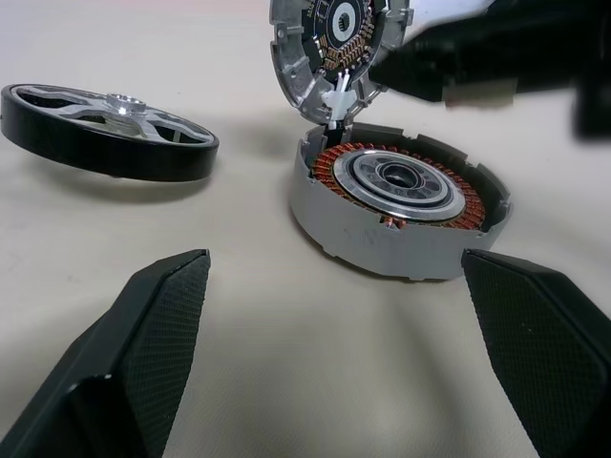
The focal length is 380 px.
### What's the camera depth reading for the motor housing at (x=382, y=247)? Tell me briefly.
Close to 137 mm.

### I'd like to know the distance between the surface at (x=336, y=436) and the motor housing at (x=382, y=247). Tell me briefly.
I get 66 mm.

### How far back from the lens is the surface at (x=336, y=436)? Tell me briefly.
It's 96 mm away.

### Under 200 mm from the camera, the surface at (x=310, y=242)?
Yes

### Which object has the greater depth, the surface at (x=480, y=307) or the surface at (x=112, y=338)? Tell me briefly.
My answer is the surface at (x=480, y=307).

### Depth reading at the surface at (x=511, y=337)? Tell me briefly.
I'd say 79 mm.

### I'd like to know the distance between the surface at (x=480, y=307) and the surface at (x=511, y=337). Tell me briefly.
Approximately 15 mm.

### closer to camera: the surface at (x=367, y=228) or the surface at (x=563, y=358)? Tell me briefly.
The surface at (x=563, y=358), it seems.

